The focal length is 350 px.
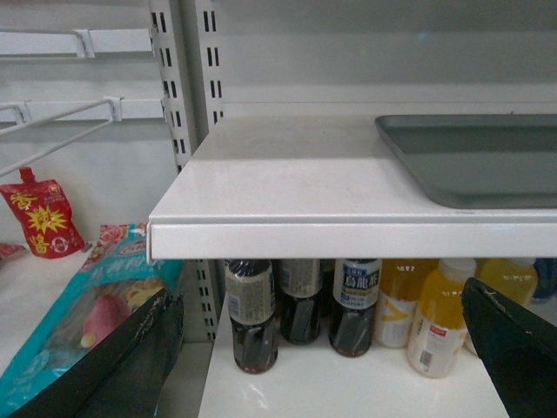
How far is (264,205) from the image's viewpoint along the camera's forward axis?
12.39 inches

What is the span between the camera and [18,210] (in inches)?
24.25

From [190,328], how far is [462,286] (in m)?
0.650

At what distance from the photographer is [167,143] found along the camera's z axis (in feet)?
2.066

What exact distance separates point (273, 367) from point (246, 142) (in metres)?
0.327

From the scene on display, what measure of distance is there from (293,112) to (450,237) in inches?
15.35

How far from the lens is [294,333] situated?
534mm

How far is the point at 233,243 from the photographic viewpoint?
29.3cm

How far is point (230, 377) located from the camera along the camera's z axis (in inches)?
19.62

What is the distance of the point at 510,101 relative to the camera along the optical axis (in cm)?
58.3

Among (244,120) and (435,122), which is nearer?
(435,122)

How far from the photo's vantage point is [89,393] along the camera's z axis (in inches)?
2.51

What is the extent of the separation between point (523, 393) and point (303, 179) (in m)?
0.298

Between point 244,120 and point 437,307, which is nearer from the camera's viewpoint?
point 437,307

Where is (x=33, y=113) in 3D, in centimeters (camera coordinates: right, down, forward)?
(-41.1, -16.6, 57.5)

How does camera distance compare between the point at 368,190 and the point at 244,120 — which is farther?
the point at 244,120

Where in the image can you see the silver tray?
(470, 160)

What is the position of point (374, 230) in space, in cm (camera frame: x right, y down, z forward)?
(7.5, 1.3, 28.8)
